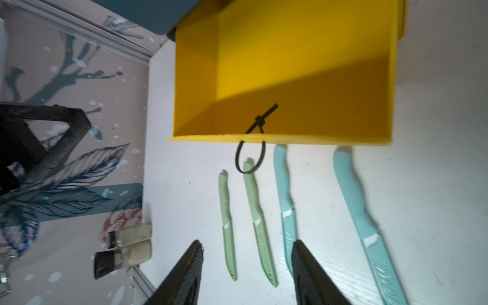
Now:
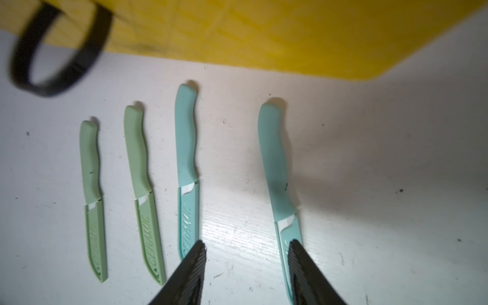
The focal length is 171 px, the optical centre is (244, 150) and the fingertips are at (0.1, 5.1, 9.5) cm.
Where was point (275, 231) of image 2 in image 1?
[362, 248]
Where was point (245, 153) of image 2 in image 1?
[327, 186]
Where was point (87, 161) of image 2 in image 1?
[223, 197]
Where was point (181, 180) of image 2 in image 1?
[282, 207]
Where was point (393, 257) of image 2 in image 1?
out of view
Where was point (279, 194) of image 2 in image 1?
[360, 217]
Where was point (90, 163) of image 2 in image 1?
[224, 198]
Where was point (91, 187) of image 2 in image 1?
[225, 214]
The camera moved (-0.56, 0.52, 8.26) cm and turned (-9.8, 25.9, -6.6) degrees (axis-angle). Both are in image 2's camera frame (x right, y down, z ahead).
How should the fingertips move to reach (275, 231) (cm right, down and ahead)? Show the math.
Same point in image 1: (362, 248)
Lens distortion: small, but non-square pixels can throw off triangulation
Depth by eye ≈ 14.5 cm
Right of the camera ≈ 2.6 cm
Down from the camera ≈ 6.4 cm
From the fingertips = (right, down, depth) - fingertips = (2.6, 6.4, 14.5) - (0.1, 5.1, 9.5) = (2.5, 1.3, 5.0) cm
Between the fingers? no
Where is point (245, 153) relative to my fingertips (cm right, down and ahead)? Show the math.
Same point in image 1: (327, 186)
Lens distortion: small
Corrected for the turn = (327, 186) rotated by (9.8, -25.9, 6.6) degrees = (241, 158)
Disparity in y = 158 - 153 = 5 px, too small to triangulate
Depth by eye ≈ 14.9 cm
Right of the camera = (x - centre x) * depth / focal length = (245 - 244) * 14.9 / 171 = 0.1 cm
Down from the camera = (y - centre y) * depth / focal length = (153 - 150) * 14.9 / 171 = 0.3 cm
From the fingertips = (right, down, depth) - fingertips = (0.1, 0.3, 14.9) - (0.1, 5.1, 9.5) = (0.0, -4.8, 5.4) cm
Between the fingers? no
